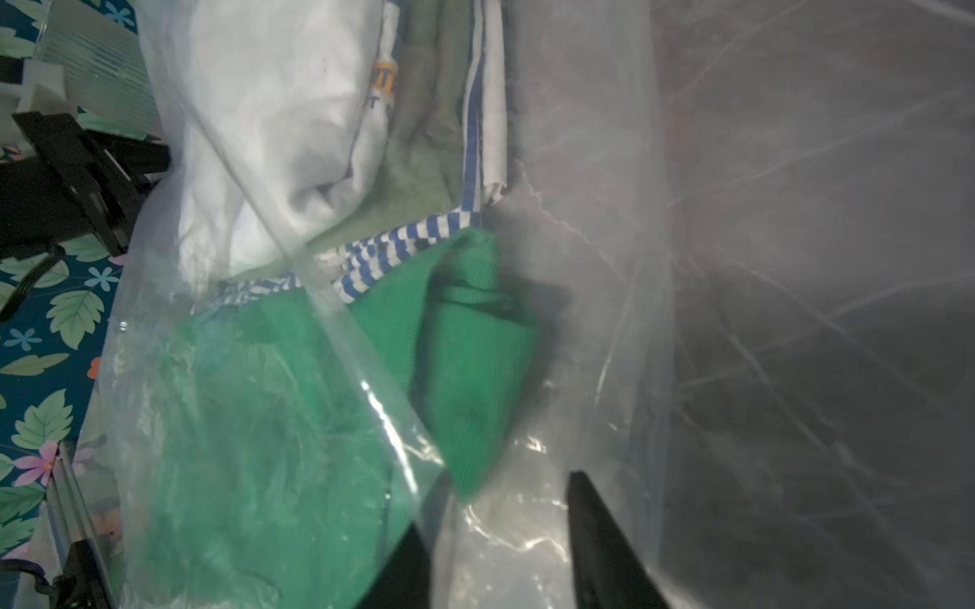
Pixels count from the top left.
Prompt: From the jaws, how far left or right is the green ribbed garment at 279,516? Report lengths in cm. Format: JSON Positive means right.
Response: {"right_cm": -11.0}

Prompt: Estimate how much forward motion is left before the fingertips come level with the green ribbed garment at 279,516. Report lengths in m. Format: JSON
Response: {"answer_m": 0.044}

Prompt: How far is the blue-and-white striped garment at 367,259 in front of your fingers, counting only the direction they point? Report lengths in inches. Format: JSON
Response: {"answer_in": 2.7}

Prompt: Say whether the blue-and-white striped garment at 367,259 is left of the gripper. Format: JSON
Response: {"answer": true}

